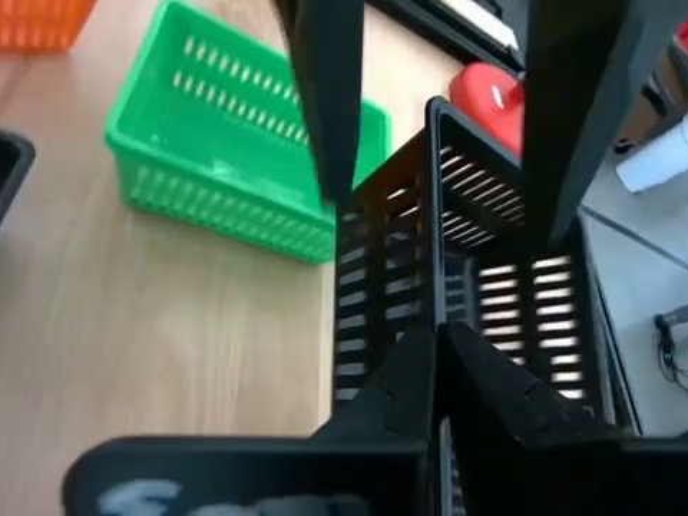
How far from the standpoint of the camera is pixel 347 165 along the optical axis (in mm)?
94

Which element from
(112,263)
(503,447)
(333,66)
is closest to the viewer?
(503,447)

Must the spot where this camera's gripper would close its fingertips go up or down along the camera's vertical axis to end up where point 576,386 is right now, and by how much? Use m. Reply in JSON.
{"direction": "down", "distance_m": 0.029}

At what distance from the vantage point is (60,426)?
7.90 inches

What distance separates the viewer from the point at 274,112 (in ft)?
1.01

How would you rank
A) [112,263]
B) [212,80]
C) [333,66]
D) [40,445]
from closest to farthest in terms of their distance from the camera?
[333,66] < [40,445] < [112,263] < [212,80]

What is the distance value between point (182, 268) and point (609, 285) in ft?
7.59

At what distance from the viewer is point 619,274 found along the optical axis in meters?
2.23

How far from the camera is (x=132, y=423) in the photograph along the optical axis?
21.3 cm

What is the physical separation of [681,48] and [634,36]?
2.86m

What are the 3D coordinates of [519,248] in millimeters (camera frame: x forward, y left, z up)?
(196, -76, 4)

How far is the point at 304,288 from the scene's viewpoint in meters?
0.29

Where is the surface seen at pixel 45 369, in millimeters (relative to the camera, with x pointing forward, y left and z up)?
(207, 125, -47)

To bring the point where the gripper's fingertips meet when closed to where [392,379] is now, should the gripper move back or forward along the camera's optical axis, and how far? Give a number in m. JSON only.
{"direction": "back", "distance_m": 0.032}

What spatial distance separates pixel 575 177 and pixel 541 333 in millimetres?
101

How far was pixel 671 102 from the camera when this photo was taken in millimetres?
2765

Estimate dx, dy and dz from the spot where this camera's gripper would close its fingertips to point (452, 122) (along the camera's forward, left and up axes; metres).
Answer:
(0.037, -0.013, 0.062)

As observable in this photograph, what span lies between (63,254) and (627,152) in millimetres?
3418

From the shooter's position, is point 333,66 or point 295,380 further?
point 295,380

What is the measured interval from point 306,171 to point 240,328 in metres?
0.12

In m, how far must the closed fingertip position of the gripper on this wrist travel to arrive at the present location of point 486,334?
0.10

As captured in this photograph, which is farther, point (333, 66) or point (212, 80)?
point (212, 80)

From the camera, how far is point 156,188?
233 millimetres

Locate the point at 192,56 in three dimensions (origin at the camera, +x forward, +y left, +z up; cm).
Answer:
(28.0, 8.7, 11.7)

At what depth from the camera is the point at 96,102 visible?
278 millimetres

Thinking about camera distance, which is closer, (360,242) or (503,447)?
(503,447)

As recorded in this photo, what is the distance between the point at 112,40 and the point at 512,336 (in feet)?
0.96
